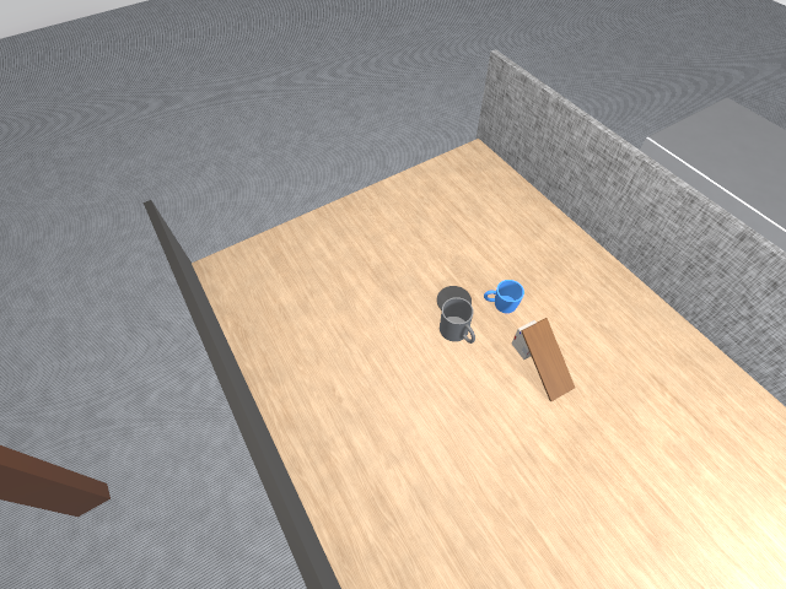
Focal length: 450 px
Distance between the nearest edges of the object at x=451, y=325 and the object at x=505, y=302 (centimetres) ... 7.4
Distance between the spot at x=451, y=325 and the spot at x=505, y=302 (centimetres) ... 16.8
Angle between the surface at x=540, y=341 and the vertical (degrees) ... 55
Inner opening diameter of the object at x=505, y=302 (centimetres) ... 6.3
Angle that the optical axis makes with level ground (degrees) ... 57
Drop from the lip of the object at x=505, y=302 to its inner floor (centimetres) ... 6.3
